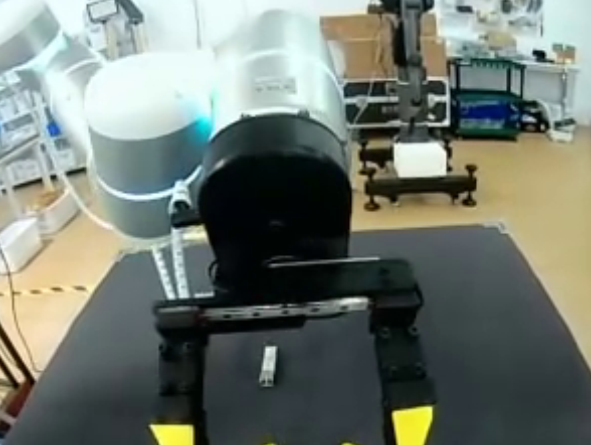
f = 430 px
> What is the distance between the spot at (x=495, y=315) and the spot at (x=376, y=35), measured point to point?
1) 1.97 m
2) 3.04 m
3) 1.28 m
4) 0.83 m
2
> How far into the scene is the spot at (x=495, y=315), counting from the camera?
1) 0.95 m
2) 0.23 m
3) 1.94 m
4) 0.47 m
4
> Looking from the camera, how much further away is the spot at (x=376, y=35) than the spot at (x=573, y=256)?
1) 2.10 m
2) 0.76 m
3) 1.27 m
3
